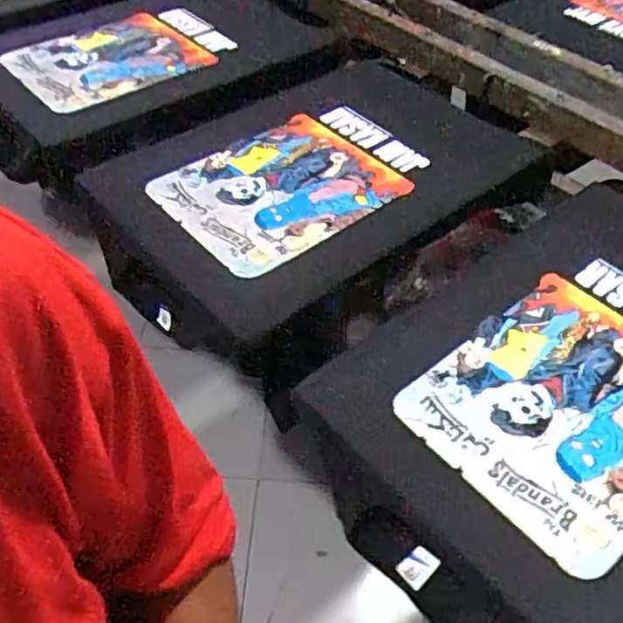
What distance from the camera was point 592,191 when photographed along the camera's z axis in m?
0.999

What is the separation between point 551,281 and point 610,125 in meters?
0.343

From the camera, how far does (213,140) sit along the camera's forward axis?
96.8cm

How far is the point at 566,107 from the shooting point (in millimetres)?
998

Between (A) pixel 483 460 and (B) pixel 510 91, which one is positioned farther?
(B) pixel 510 91

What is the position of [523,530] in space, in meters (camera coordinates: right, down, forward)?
(0.198, 0.203, 0.588)

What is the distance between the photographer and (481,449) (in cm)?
63.4

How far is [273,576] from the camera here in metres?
1.405

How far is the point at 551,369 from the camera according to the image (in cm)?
70.4

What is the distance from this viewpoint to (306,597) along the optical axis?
1.389 meters

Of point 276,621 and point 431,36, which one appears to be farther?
point 276,621

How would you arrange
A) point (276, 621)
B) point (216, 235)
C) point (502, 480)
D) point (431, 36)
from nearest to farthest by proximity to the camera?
point (502, 480) < point (216, 235) < point (431, 36) < point (276, 621)

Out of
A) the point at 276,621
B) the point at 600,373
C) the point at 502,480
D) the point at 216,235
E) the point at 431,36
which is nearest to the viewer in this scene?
the point at 502,480

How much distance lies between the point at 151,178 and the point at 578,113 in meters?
0.664

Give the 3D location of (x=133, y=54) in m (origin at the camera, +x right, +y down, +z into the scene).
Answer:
(-0.315, -0.456, 1.123)

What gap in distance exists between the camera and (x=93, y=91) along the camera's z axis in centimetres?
103.9

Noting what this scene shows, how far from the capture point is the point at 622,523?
58.8 cm

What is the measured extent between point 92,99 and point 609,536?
3.112 ft

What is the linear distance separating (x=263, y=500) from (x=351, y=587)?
0.892 ft

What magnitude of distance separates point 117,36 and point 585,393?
39.48 inches

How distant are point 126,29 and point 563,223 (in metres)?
0.852

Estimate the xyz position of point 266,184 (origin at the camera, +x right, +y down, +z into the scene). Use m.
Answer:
(-0.064, -0.181, 0.901)

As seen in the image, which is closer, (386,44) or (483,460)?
(483,460)
